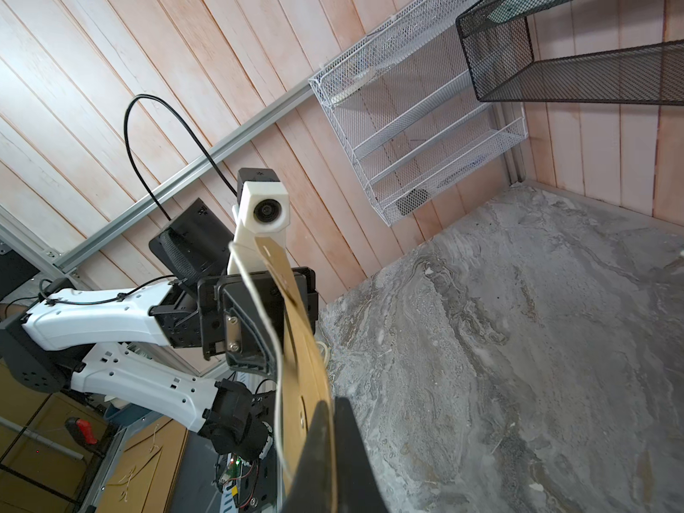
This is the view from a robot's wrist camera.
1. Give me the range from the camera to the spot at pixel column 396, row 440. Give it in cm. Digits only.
43.6
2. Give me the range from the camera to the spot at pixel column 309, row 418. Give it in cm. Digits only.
10.3
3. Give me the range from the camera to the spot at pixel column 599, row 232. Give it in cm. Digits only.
50.7
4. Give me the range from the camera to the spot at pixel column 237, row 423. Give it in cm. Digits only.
46.5
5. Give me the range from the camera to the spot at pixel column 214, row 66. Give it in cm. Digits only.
54.4
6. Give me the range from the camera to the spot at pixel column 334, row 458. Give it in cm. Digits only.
7.1
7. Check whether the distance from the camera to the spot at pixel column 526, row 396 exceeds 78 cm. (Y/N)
N.
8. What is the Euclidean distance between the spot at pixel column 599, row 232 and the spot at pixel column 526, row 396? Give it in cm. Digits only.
31.3
